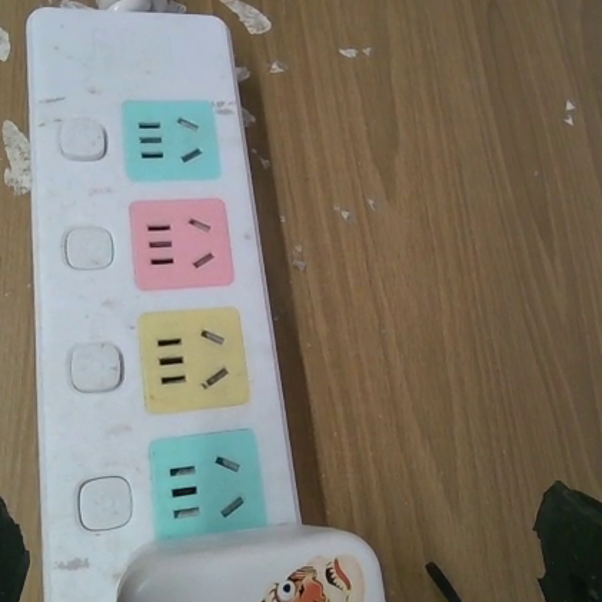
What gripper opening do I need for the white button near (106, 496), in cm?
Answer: 1.5 centimeters.
